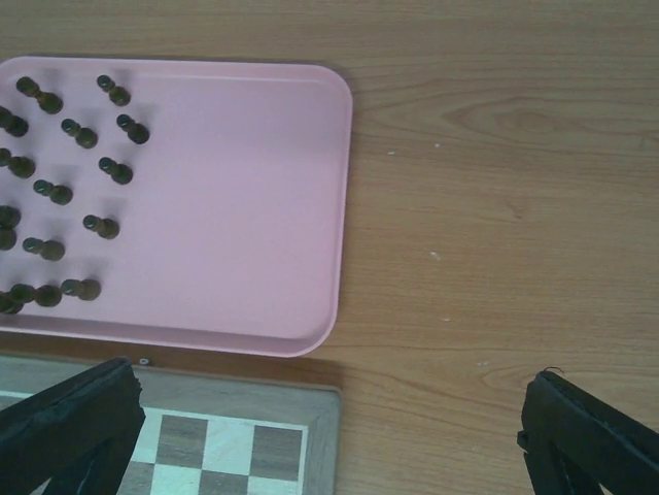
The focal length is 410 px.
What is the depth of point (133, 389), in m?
0.09
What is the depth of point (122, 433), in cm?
8.6
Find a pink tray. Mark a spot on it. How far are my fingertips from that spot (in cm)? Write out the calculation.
Where the fingertips would meet: at (334, 390), depth: about 9.5 cm
Pink tray: at (222, 262), depth: about 30.0 cm
Ahead = object depth - fingertip depth = 30.0 - 9.5 = 20.5 cm
Right of the fingertips: about -8.1 cm
Down from the fingertips: about -2.2 cm
Distance = sqrt(ahead^2 + right^2 + down^2) = sqrt(20.5^2 + (-8.1)^2 + (-2.2)^2) = 22.2 cm
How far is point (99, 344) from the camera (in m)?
0.29
